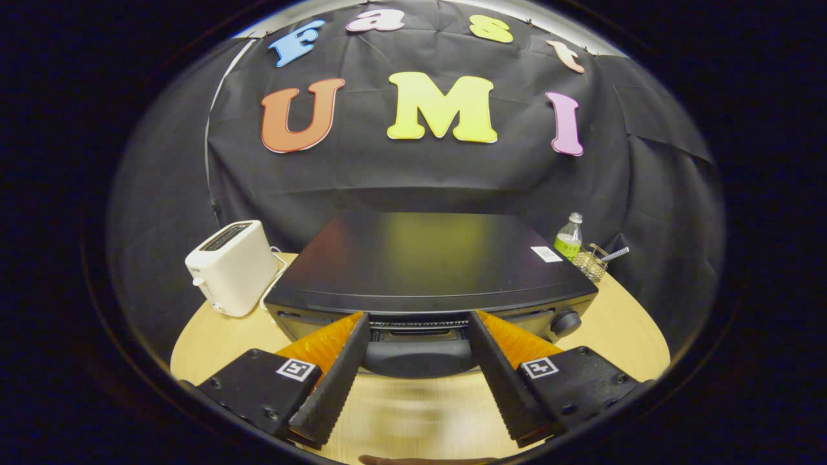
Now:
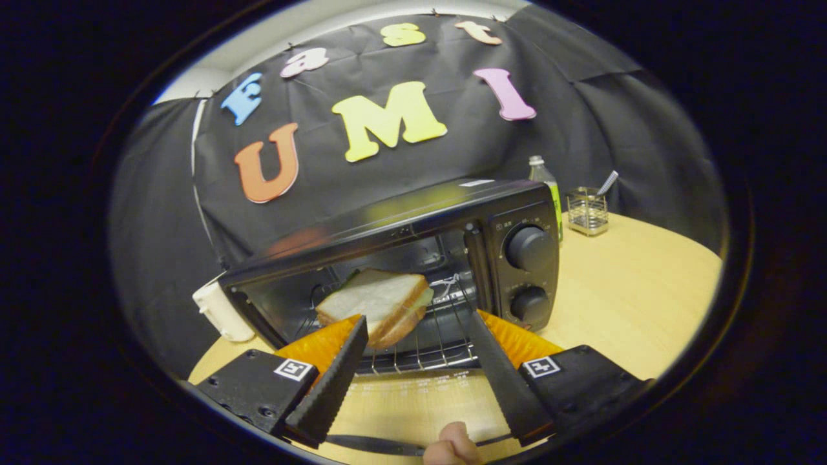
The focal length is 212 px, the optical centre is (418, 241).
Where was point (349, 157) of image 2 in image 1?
[390, 133]
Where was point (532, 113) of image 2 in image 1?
[580, 152]
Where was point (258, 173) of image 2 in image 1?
[284, 121]
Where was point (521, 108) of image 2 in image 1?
[572, 144]
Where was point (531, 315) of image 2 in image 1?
hidden
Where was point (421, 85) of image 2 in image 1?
[489, 85]
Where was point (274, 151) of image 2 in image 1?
[309, 102]
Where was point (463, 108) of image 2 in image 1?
[521, 123]
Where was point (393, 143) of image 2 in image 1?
[440, 134]
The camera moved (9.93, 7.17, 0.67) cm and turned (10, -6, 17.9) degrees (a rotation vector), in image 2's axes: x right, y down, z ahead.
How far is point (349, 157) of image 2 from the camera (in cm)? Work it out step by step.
Same point in image 1: (390, 133)
Lens distortion: too large to triangulate
Depth ≈ 57.0 cm
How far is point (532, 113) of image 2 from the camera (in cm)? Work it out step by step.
Same point in image 1: (580, 152)
Lens distortion: too large to triangulate
Depth ≈ 52.8 cm
